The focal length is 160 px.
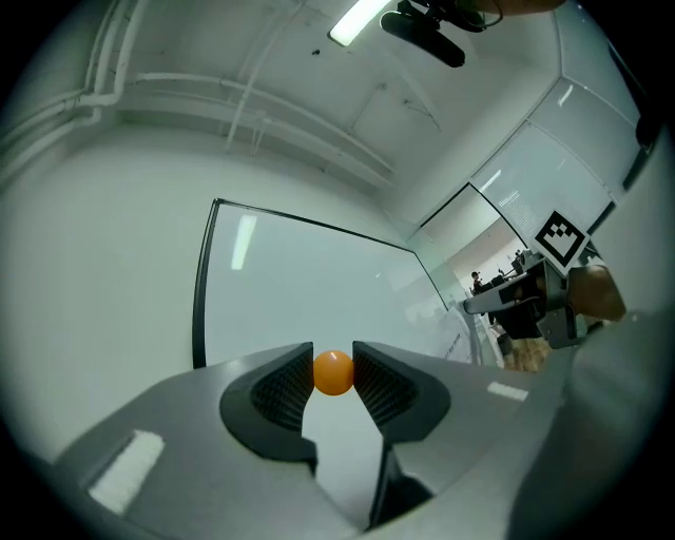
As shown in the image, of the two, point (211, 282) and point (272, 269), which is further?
point (272, 269)

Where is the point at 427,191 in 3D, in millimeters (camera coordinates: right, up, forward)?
(1314, 1081, 1954)

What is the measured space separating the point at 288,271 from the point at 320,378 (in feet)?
1.015

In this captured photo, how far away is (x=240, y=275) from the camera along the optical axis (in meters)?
0.303

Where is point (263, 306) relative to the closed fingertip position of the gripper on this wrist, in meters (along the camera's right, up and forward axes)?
(-0.152, -0.025, 0.186)

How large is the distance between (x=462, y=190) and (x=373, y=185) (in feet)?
4.305

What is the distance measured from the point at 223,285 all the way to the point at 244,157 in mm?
1546

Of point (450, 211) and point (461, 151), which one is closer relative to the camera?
point (461, 151)

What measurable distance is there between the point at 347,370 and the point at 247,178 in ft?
4.495

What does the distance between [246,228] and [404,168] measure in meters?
2.712

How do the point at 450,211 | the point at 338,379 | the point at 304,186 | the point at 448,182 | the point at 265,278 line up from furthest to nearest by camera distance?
the point at 450,211 → the point at 448,182 → the point at 304,186 → the point at 265,278 → the point at 338,379

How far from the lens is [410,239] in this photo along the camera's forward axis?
1396 millimetres

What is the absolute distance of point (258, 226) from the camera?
402 mm

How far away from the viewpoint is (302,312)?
33.9cm

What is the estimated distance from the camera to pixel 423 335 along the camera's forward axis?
0.559 meters

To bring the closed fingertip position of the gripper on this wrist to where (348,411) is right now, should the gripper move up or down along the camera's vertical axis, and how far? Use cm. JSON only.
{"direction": "down", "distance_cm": 24.5}

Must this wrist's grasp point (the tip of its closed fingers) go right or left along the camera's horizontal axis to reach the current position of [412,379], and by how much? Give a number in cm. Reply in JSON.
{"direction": "right", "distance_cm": 2.6}

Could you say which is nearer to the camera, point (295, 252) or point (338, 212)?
point (295, 252)

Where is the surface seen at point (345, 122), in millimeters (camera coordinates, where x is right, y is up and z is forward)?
(133, 1902, 1664)

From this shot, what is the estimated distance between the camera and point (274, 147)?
1622mm

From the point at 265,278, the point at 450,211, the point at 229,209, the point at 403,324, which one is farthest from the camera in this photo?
the point at 450,211

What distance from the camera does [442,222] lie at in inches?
88.78

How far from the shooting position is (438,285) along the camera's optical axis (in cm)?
102.4

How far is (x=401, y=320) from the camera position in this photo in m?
0.530

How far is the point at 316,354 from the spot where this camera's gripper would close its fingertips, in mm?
235

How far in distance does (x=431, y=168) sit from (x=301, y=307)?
2.607 metres

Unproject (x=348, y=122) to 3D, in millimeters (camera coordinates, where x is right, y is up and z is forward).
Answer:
(175, 1915, 1674)
